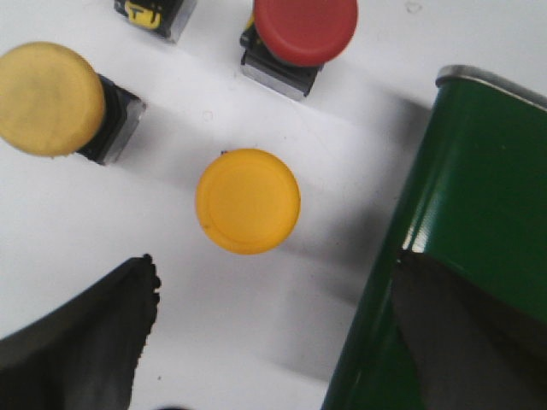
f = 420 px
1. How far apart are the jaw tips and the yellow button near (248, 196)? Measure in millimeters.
The gap is 47 mm.
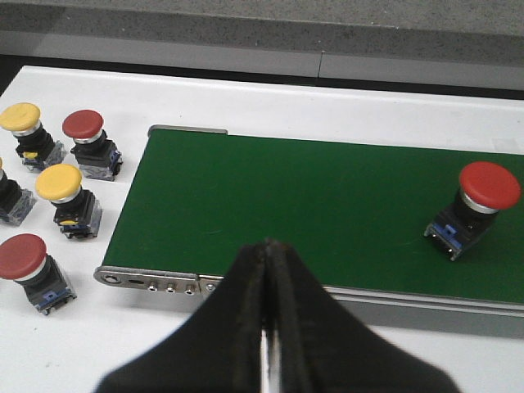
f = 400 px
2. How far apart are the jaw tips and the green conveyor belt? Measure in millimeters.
The gap is 245 mm.
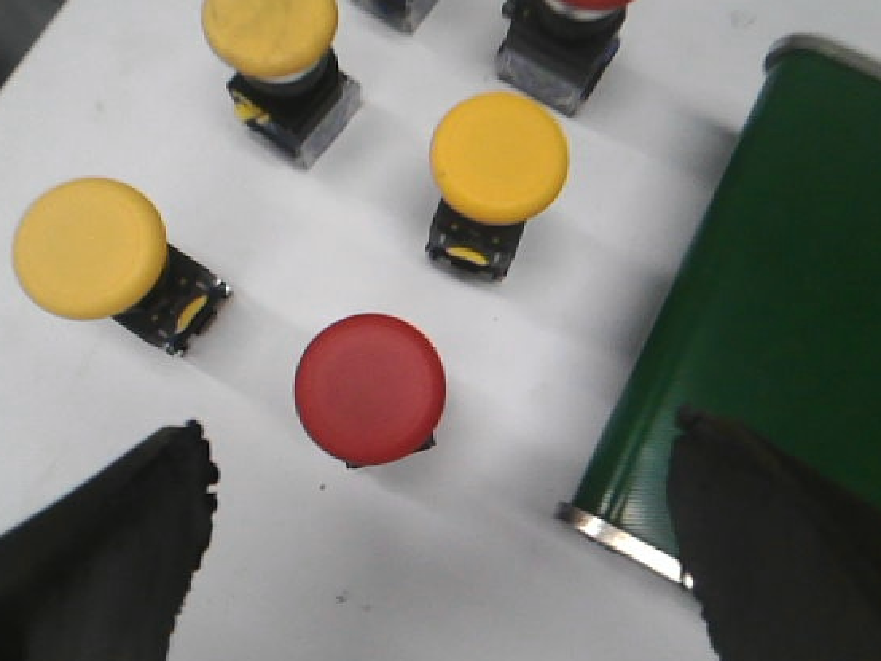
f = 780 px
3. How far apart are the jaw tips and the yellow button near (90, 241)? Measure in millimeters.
The gap is 134 mm.
